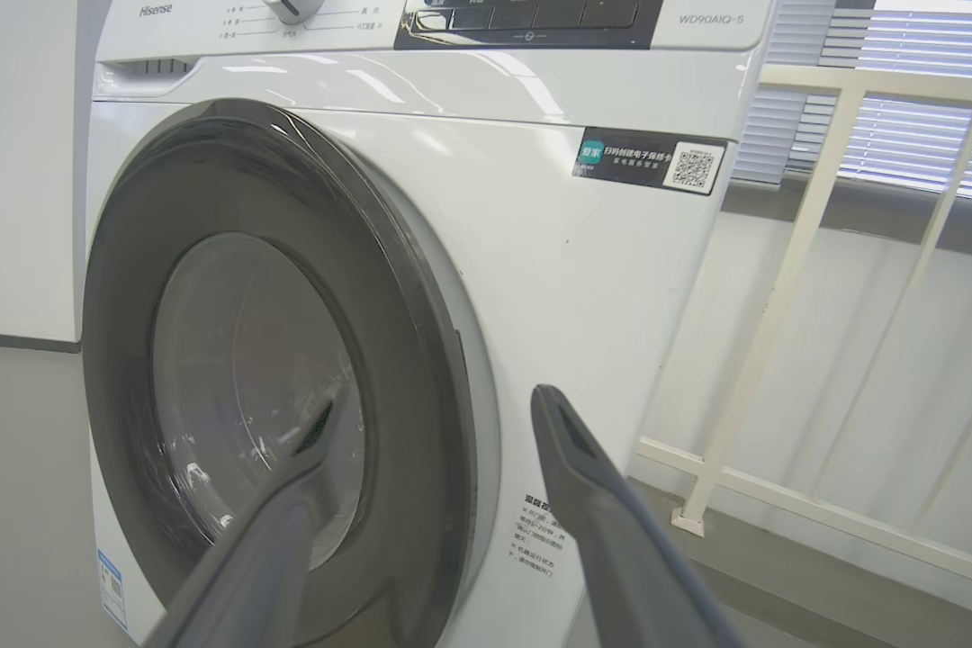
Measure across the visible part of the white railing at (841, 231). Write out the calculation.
Actual size ≈ 85.2 cm
Opposite edges: (821, 522), (853, 69)
Size in pixels = sqrt((853 - 821)^2 + (522 - 69)^2) = 454 px
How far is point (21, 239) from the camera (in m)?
1.54
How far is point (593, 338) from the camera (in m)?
0.23
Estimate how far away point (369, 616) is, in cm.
27.5
